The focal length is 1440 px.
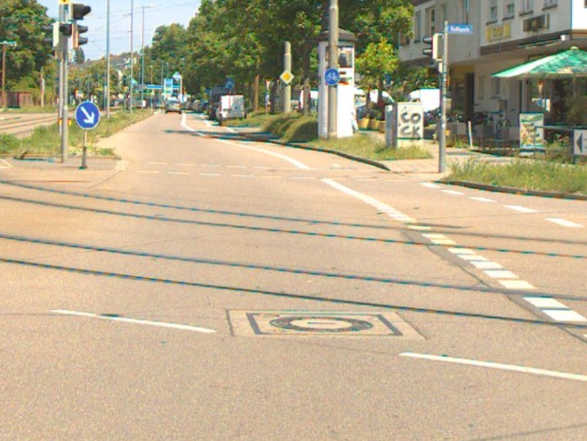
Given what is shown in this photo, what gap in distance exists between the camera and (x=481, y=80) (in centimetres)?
6864

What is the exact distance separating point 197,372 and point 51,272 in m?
4.92

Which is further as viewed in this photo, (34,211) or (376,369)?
(34,211)

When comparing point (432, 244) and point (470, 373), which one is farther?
point (432, 244)

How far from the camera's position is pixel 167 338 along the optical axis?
348 inches

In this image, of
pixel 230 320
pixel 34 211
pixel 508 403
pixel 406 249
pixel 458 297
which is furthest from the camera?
pixel 34 211

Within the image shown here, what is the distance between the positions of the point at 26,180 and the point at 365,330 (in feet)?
59.4

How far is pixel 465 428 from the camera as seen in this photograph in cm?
660

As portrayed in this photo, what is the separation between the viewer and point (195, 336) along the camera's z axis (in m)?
8.98

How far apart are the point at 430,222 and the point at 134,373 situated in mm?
11466

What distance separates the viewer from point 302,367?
8.01 meters

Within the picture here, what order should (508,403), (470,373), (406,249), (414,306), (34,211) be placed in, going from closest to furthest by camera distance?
(508,403) → (470,373) → (414,306) → (406,249) → (34,211)

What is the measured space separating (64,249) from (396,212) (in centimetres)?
700

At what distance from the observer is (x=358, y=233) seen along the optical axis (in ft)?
55.0

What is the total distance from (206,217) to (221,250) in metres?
4.28

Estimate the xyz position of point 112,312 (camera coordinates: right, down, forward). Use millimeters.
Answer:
(-1247, 601, 9944)

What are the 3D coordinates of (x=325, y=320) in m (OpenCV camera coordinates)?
(0.21, 0.65, 9.97)

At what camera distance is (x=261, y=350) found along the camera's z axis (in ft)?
28.1

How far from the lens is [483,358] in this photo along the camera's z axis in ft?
27.8

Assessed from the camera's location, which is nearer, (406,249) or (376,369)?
(376,369)

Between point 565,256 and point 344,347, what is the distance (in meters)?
6.44

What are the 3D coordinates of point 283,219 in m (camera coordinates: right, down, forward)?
(-0.14, -0.02, 18.86)

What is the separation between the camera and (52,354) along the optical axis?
823cm
